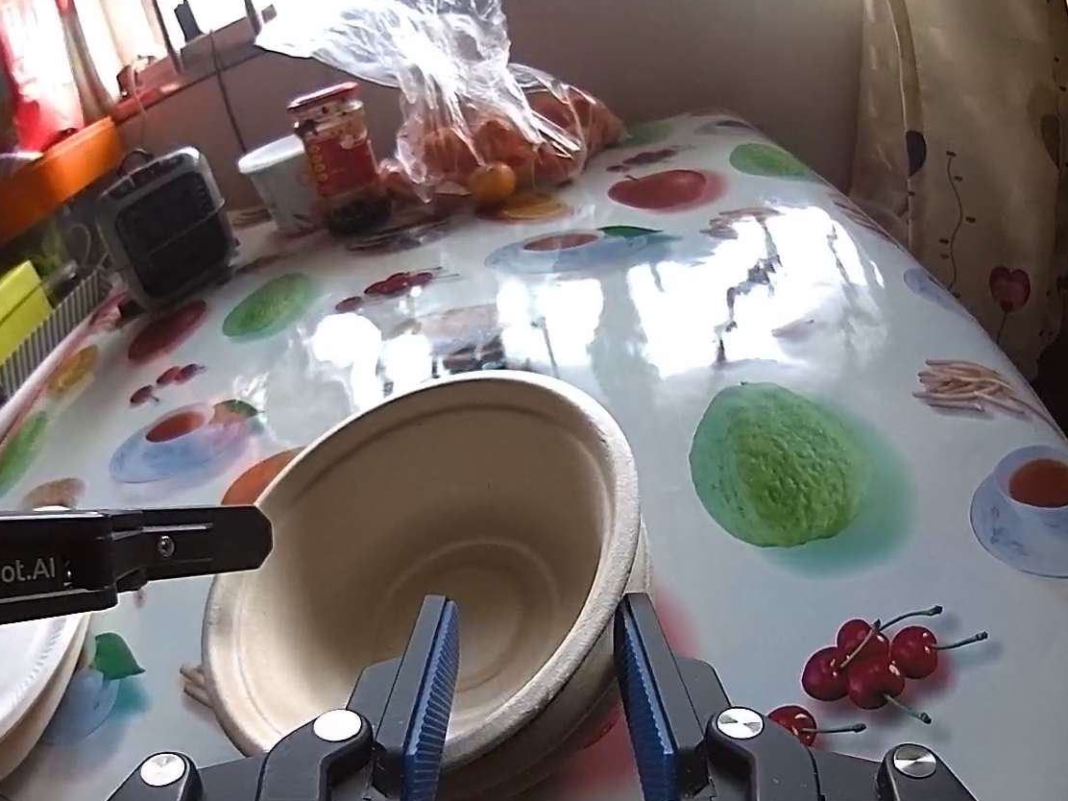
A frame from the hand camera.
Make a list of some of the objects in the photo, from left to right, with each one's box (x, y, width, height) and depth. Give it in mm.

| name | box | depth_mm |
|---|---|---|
| white cup | [238, 135, 83, 99] | 477 |
| glass jar | [288, 82, 102, 154] | 421 |

